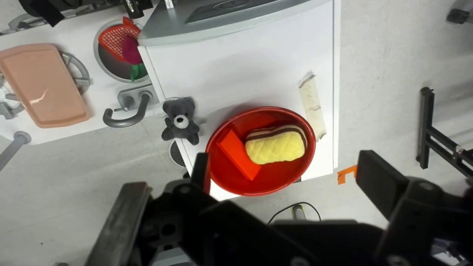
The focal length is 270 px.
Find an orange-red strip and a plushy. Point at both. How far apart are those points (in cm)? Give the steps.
Orange-red strip: at (238, 155), depth ≈ 40.9 cm
Plushy: at (275, 149), depth ≈ 37.9 cm
Difference in the image plane ≈ 5.2 cm
Depth difference = 40.9 − 37.9 = 3.0 cm
Total distance = √(difference in the image plane² + depth difference²) = √(5.2² + 3.0²) = 6.0 cm
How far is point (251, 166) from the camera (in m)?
0.423
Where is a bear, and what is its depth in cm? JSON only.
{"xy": [180, 118], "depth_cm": 35.6}
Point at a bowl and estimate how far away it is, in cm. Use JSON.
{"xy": [281, 179], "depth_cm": 42.1}
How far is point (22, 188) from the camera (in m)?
1.530
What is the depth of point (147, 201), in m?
0.107
